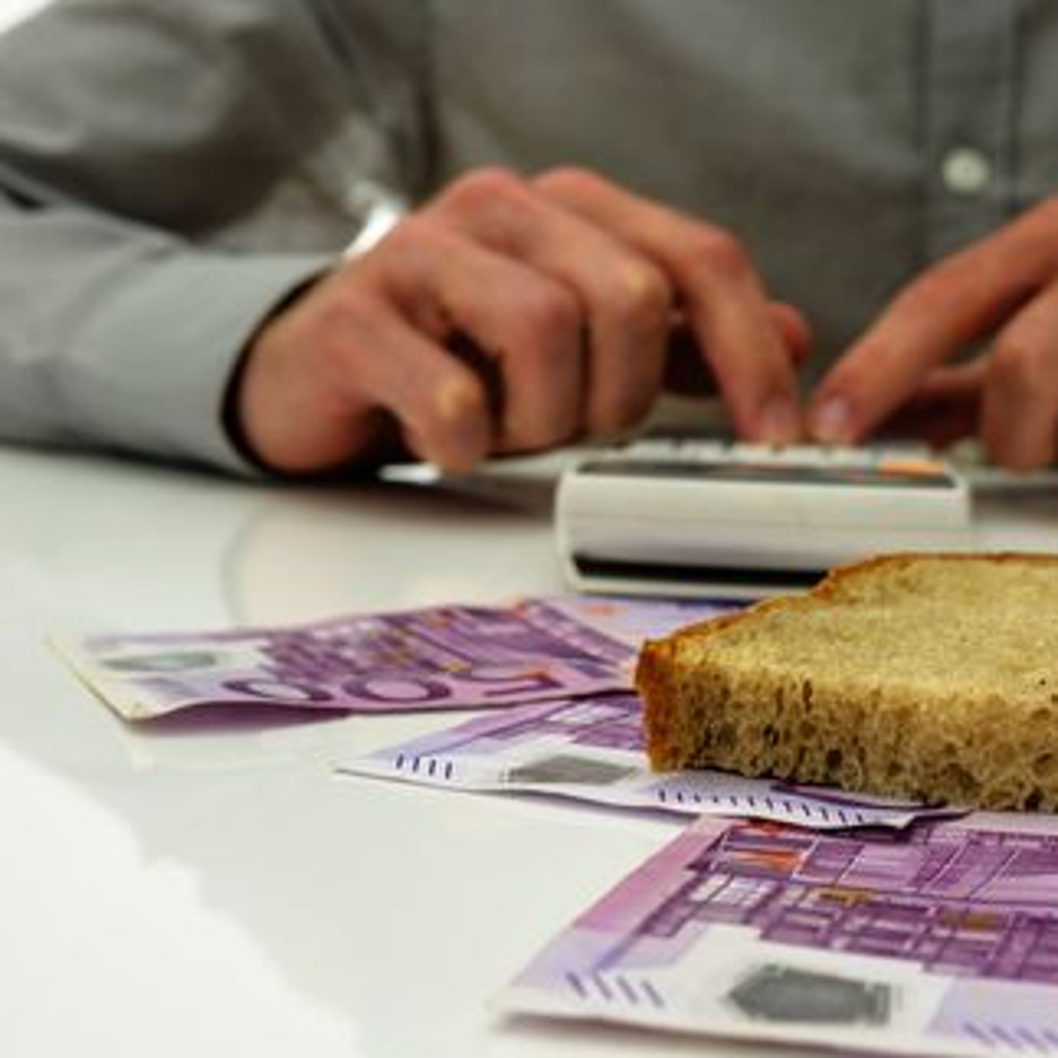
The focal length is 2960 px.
Tell me which of the white calculator near 748,512 and the purple euro banknote near 987,948 sits nearer to the lens. Tell me briefly.
=> That's the purple euro banknote.
